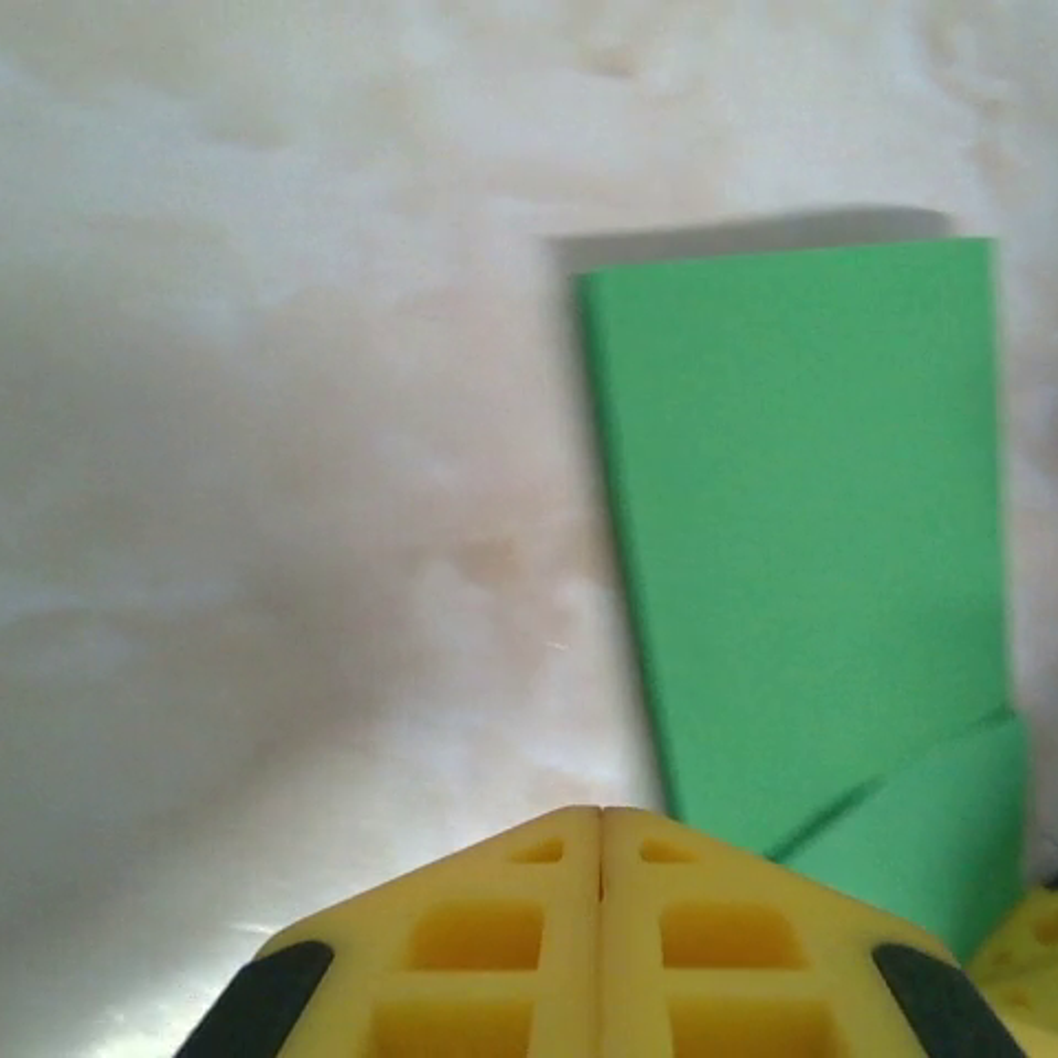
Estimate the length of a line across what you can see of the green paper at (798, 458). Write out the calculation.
True size ≈ 9.7 cm
Edge pixels: (783, 254), (825, 806)
Size in the image = sqrt((825 - 783)^2 + (806 - 254)^2) = 554 px
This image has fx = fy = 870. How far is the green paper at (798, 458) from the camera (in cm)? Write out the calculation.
Depth = focal length * true size / size in the image = 870 * 9.7 / 554 = 15.2 cm
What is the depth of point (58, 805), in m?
0.091
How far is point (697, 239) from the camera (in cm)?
13.9
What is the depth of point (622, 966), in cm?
6.2
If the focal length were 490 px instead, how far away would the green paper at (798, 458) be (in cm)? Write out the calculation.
Depth = focal length * true size / size in the image = 490 * 9.7 / 554 = 8.6 cm
